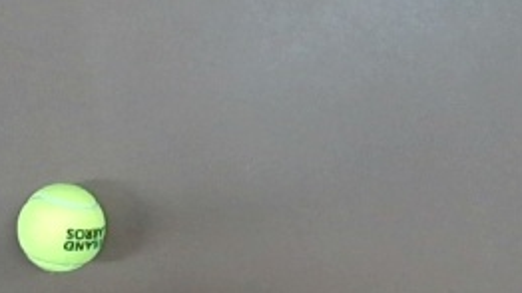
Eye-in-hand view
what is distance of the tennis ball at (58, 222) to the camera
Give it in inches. approximately 23.1 in
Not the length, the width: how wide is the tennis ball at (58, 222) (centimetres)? approximately 6.5 cm
